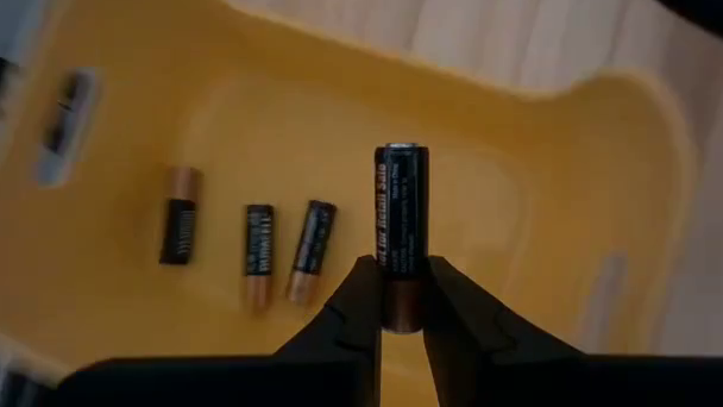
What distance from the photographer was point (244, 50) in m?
0.18

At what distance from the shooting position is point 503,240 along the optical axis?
177mm

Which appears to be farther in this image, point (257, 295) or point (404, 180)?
point (257, 295)

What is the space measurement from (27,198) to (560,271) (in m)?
0.21

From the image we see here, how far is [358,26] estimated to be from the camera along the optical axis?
0.627 feet

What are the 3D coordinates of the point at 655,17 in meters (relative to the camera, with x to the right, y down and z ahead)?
(0.136, -0.086, 0.176)

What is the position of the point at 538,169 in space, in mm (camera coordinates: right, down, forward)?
(82, -16, 177)

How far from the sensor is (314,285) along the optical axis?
174mm

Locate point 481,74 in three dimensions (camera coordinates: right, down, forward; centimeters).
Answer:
(5.7, -6.1, 18.3)

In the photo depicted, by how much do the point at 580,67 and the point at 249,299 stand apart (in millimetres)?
188

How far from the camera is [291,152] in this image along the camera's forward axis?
0.616ft

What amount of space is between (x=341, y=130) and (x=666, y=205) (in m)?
0.15

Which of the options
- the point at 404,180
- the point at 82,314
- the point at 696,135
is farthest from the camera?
the point at 696,135

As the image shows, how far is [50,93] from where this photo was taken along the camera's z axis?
0.13m

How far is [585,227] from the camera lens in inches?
6.83

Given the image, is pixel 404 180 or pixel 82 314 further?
pixel 82 314

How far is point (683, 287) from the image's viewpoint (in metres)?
0.17

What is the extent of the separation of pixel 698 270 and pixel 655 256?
18mm

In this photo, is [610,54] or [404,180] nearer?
[404,180]

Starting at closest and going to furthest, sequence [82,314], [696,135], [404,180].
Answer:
1. [404,180]
2. [82,314]
3. [696,135]

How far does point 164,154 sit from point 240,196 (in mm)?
41

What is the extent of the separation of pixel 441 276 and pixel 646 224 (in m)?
0.14

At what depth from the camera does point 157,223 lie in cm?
18.5
